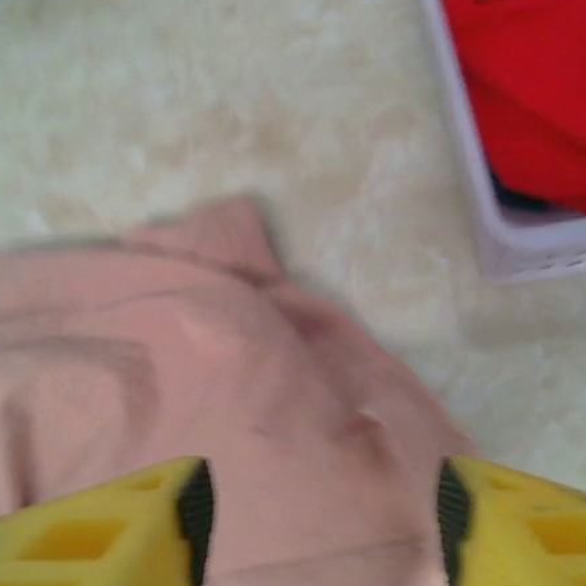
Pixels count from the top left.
Picture-wise, does getting the white plastic basket seen at [521, 245] to the cloth seen at [66, 369] require moving it down or up?
[1] up
[2] down
Answer:
2
Someone wants to drag the cloth seen at [66, 369] to the white plastic basket seen at [521, 245]. Do they drag it right or left in the picture?
[1] left
[2] right
Answer:
2
